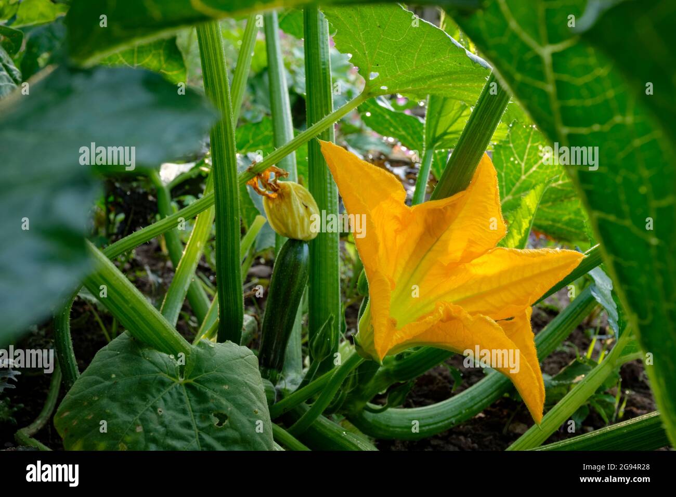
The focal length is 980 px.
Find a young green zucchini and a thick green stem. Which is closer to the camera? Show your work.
Young green zucchini: at (283, 304), depth ~ 58.9 cm
Thick green stem: at (286, 162), depth ~ 68.8 cm
Depths: 58.9 < 68.8
Answer: young green zucchini
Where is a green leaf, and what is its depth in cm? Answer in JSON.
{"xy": [168, 400], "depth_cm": 49.1}
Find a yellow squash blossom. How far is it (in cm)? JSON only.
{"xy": [446, 271], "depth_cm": 50.7}
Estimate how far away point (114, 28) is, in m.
0.35
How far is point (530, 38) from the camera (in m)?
0.37
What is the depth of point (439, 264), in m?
0.51
